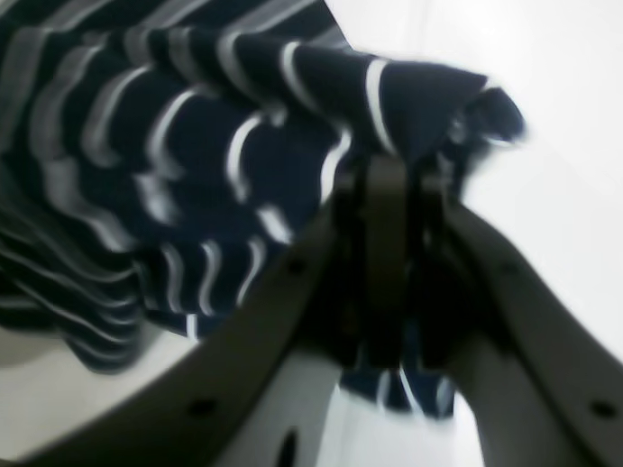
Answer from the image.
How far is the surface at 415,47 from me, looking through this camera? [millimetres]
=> ~254mm
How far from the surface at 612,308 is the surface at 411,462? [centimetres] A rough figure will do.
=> ~15cm
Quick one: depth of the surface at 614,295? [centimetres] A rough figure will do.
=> ~26cm
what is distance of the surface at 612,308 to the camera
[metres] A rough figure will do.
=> ~0.26m
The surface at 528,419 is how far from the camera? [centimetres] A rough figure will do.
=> ~6cm
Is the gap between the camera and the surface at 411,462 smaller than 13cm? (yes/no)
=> no
